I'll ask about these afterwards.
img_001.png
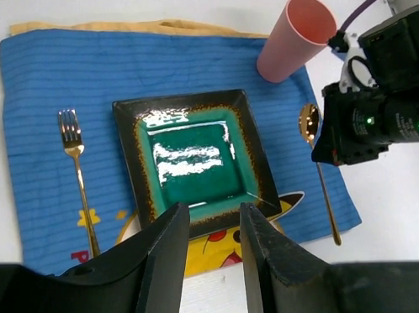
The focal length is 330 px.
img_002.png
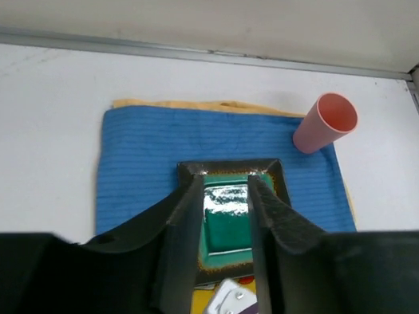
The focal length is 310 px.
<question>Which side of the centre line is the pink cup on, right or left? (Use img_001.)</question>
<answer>Right</answer>
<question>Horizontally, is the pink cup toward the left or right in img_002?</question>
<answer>Right</answer>
